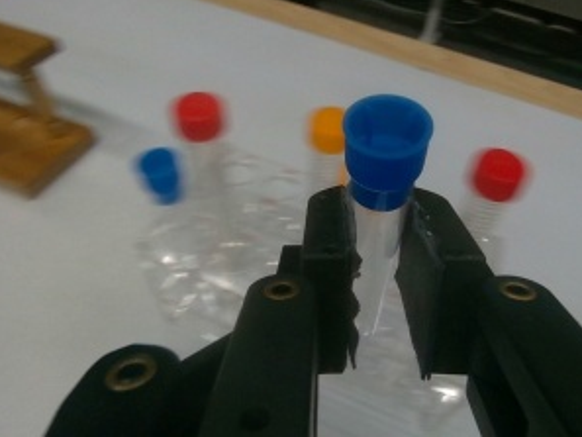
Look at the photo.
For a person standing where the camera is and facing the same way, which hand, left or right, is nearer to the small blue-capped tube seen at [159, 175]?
Left.
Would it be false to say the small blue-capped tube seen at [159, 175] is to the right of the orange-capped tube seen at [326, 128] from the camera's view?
Yes.
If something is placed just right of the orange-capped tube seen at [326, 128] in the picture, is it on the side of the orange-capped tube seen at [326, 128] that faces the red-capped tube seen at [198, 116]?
No.
